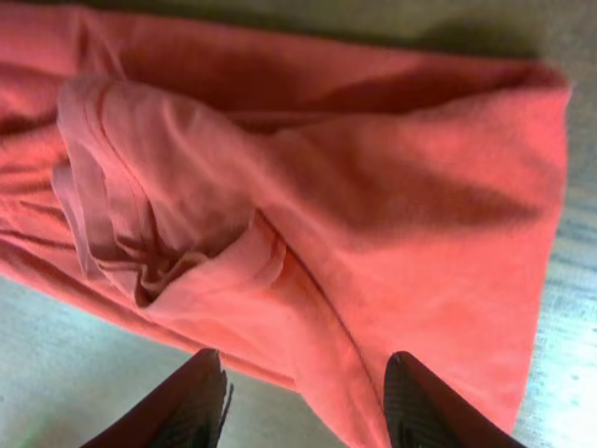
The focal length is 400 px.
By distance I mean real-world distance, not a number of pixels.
### Between point column 583, row 39 and point column 234, row 378, how far is it?
213 mm

### Between point column 389, row 249 and point column 185, row 351, how far is it?
157 mm

### Between point column 156, row 151 and point column 319, row 222, how far is it?
61 mm

### Which object, point column 439, row 411 or point column 185, row 351, has more distance to the camera?
point column 185, row 351

### I'd like the distance from the camera to point column 319, row 222.
121 mm

